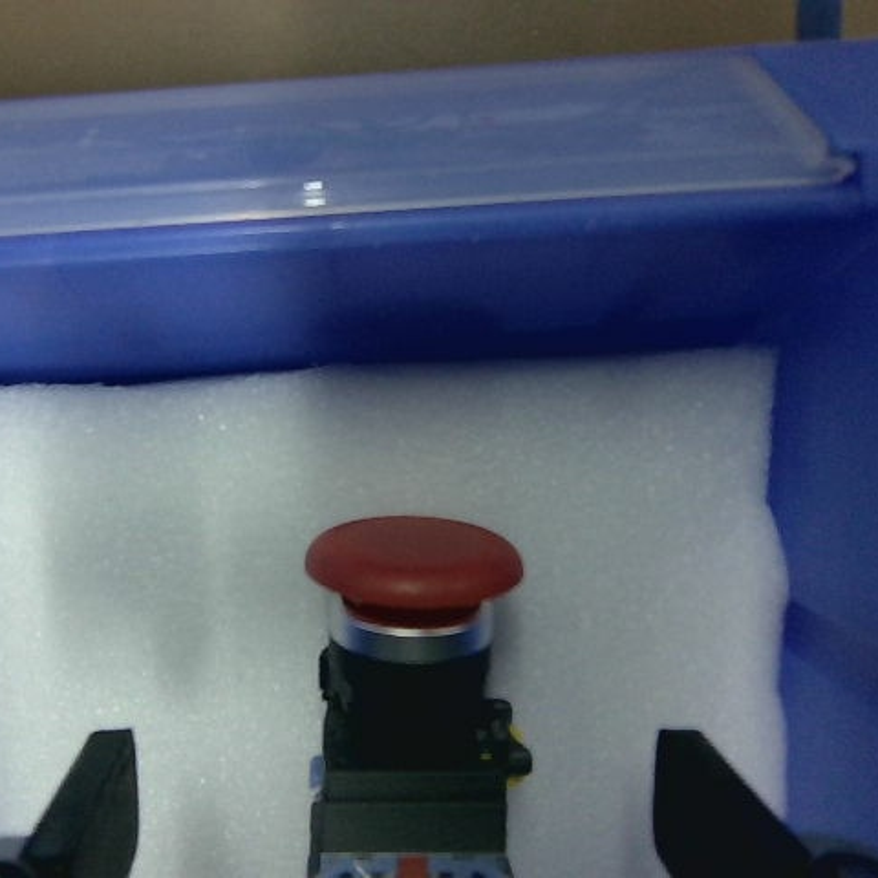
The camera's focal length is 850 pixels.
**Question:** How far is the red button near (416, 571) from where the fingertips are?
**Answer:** roughly 4.1 cm

